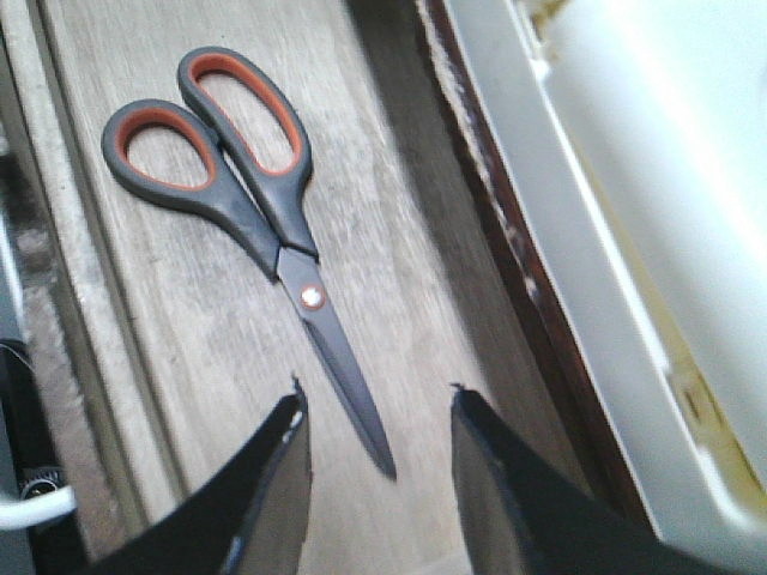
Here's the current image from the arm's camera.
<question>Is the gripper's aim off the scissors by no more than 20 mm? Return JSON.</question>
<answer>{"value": false}</answer>
